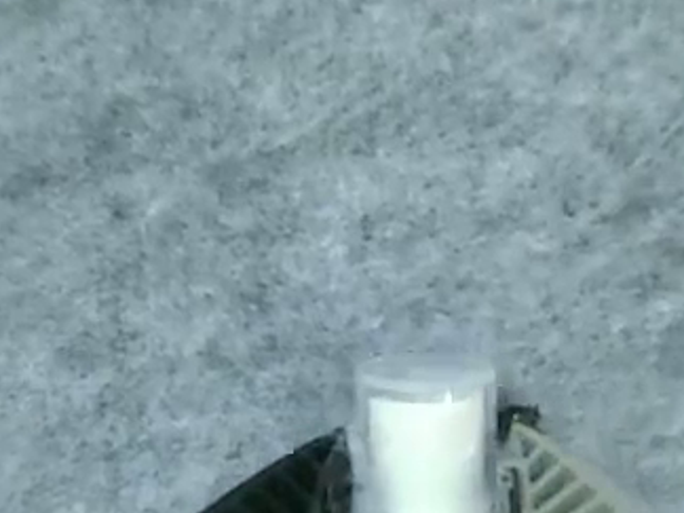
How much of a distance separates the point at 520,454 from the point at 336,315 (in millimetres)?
29

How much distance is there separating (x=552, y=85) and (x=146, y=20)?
0.159 ft

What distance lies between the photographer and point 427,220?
4.59 inches

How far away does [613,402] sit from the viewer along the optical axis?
11.8cm

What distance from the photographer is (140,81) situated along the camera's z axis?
0.118 m

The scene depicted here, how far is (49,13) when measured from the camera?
11.8 centimetres

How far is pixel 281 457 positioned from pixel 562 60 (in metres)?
0.059

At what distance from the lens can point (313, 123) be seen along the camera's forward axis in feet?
0.381

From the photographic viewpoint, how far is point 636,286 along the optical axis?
0.114 m

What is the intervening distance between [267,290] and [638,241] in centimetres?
4.6

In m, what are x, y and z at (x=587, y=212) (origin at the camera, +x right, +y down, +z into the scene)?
(0.030, -0.005, 0.113)

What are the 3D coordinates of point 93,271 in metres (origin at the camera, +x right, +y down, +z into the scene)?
(-0.032, 0.002, 0.124)

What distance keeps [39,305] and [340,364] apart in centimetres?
4.0

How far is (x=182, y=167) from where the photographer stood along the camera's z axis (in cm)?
12.0

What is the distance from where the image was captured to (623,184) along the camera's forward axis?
112 millimetres

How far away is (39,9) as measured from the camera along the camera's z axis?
118mm

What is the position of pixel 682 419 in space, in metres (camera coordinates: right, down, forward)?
(0.043, 0.020, 0.117)
